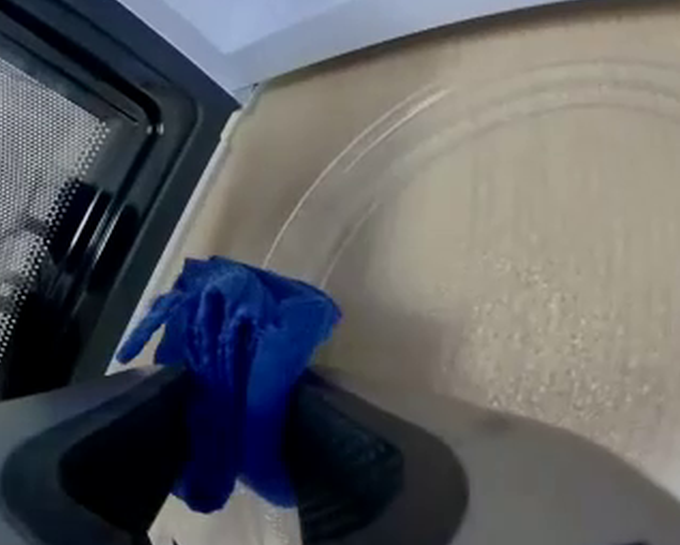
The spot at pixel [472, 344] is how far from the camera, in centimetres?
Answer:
11.1 centimetres.
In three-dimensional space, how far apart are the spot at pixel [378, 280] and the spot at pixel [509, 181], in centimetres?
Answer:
6.1 centimetres.
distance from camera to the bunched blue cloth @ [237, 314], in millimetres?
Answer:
99 millimetres.
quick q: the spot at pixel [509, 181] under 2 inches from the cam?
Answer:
No.
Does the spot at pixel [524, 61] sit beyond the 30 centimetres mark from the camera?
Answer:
No.
